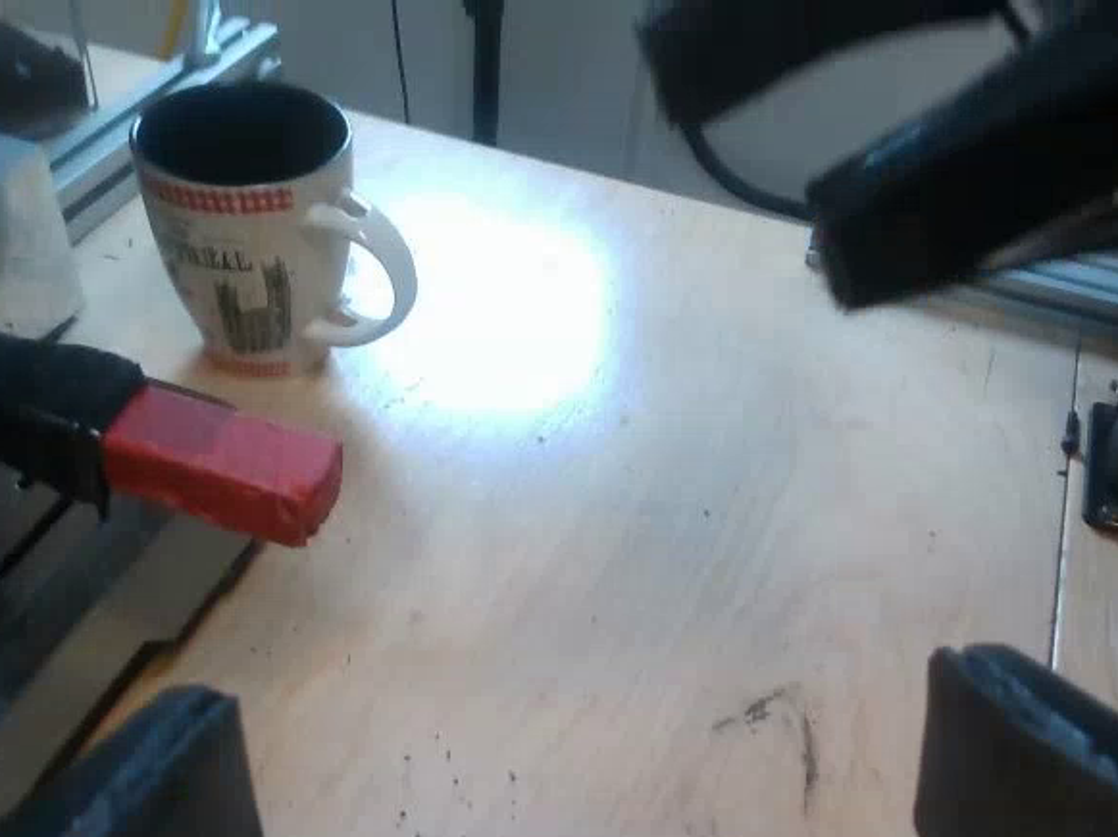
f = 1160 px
Would the mug go between two walls 10 centimeters apart? Answer yes or no.
Yes
Give an estimate of the distance between the mug seen at (258, 222) and the worktop seen at (682, 578). Use cm.
20.2
Measure the mug for me, longest side. Use cm.
11.2
